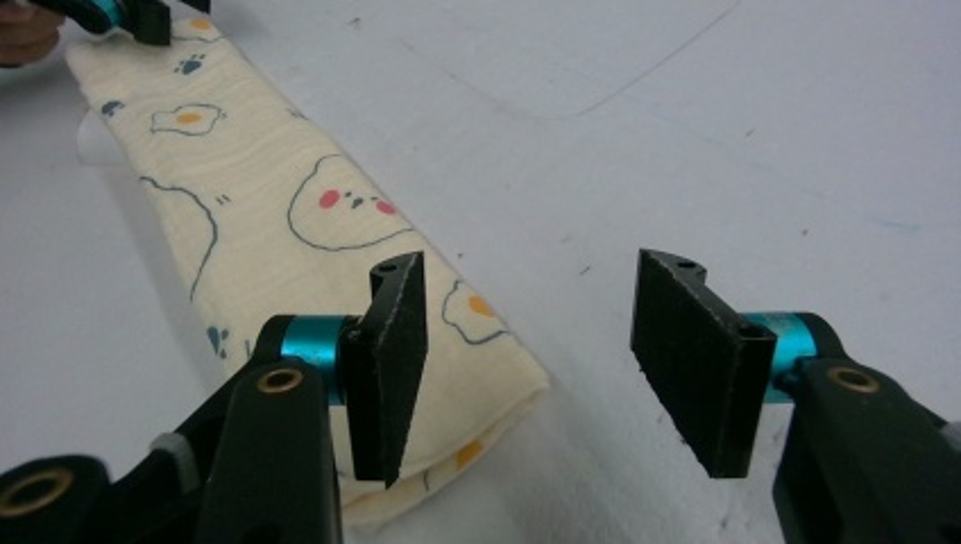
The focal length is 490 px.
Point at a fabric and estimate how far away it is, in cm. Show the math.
Pixel: (282, 223)
Edges: (200, 312), (368, 182)
Apparent size = sqrt((368 - 200)^2 + (312 - 182)^2) = 212 px
Real size ≈ 7.4 cm
Distance = focal length * real size / apparent size = 490 * 7.4 / 212 = 17.1 cm
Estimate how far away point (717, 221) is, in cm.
16.5
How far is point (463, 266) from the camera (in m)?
0.17
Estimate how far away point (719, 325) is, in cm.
7.2
